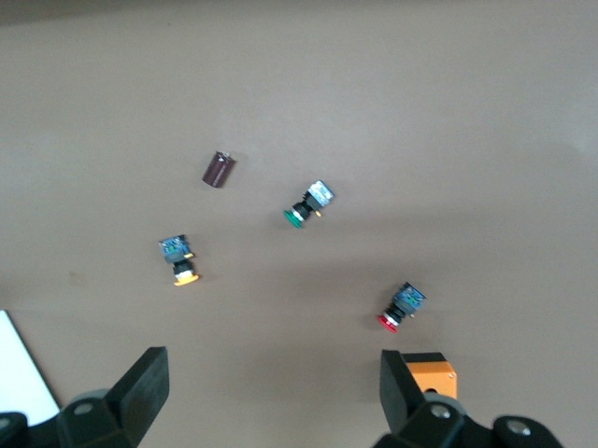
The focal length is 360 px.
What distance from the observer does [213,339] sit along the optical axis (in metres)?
0.624

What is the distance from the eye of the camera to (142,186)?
1.942ft

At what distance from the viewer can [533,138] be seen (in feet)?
1.784

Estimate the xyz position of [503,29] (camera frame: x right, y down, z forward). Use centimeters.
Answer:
(29.5, -28.7, 52.4)

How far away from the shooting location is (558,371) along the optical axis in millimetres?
594

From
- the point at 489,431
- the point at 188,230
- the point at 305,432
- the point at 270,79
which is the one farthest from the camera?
the point at 305,432

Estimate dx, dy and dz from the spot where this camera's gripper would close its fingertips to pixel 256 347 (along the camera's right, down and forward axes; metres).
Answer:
(-0.067, 0.151, 0.458)

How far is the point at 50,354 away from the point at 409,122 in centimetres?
73.8

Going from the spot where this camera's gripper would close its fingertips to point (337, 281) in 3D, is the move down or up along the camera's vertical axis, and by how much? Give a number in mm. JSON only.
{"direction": "down", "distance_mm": 32}

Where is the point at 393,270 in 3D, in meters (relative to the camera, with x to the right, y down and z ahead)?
(0.150, 0.073, 0.587)

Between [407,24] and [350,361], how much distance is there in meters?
0.542

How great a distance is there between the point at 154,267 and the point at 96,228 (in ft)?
0.387

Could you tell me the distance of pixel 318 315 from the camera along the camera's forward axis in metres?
0.606

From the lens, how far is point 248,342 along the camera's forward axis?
62.1 centimetres

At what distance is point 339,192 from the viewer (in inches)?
22.58

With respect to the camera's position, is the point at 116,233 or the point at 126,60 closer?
the point at 126,60

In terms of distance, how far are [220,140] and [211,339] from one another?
1.107 feet

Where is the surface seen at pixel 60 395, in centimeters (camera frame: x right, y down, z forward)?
(-44.4, 31.3, 65.9)

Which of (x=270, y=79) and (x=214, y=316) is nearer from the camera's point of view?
(x=270, y=79)

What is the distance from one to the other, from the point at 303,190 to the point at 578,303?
0.479m

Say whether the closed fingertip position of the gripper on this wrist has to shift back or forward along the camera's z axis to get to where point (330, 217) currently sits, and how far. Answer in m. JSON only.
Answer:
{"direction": "forward", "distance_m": 0.417}

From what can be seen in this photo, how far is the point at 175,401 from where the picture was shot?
647 mm

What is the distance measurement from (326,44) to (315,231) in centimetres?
28.7

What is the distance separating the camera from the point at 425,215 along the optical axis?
1.871ft

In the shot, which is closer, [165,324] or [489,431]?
[489,431]

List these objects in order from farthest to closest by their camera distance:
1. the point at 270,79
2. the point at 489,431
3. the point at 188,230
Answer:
the point at 188,230 → the point at 270,79 → the point at 489,431

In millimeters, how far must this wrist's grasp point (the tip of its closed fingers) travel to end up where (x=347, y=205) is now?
430
